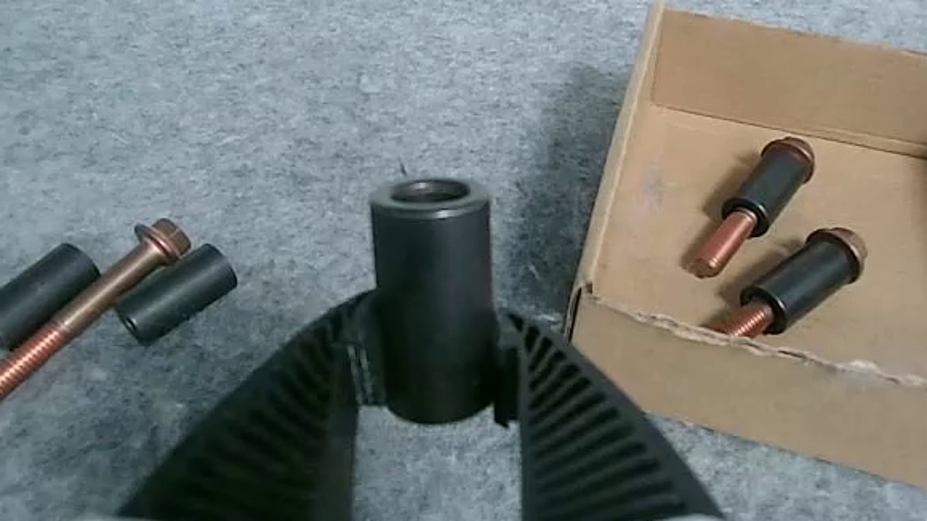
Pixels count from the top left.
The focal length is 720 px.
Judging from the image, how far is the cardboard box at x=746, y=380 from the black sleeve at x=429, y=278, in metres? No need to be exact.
roughly 0.11 metres
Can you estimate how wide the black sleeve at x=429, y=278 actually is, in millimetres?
Best guess: 20 millimetres.
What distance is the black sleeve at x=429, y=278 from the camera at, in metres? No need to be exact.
0.11 metres.
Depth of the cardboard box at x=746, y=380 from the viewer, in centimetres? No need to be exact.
Its depth is about 19 centimetres.
